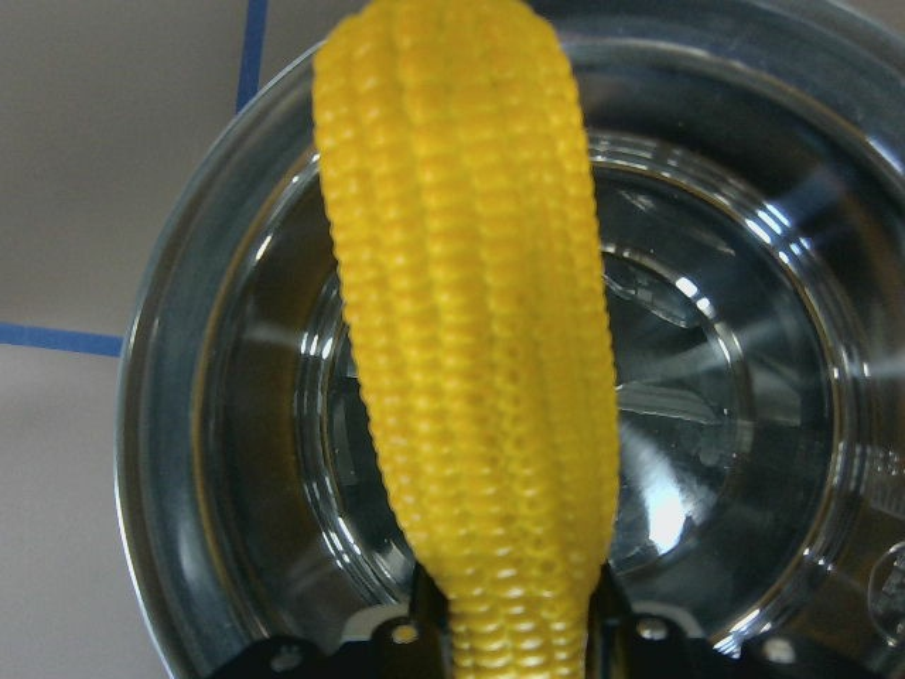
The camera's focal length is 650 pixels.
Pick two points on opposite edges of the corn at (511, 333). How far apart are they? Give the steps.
True span ≈ 5.0 cm
Edges: (353, 355), (606, 321)
Span in the image = √((606 − 353)² + (355 − 321)²) = 255 px
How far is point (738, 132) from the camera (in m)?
0.192
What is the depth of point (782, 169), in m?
0.196
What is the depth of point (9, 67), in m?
0.332
